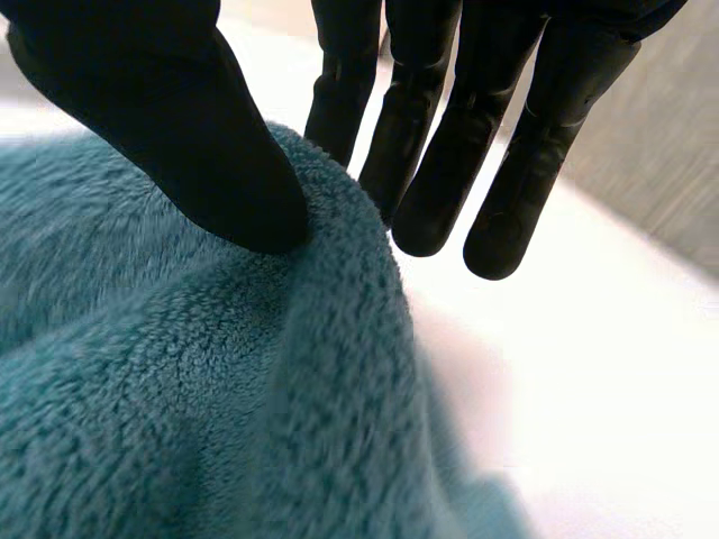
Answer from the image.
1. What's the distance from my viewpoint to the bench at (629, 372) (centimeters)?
about 28.8 centimeters
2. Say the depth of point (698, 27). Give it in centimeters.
about 46.2 centimeters
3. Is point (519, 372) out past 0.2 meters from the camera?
yes
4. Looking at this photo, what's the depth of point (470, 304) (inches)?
about 11.4 inches
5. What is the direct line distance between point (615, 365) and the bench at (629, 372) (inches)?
about 0.4 inches
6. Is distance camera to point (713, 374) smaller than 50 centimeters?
yes
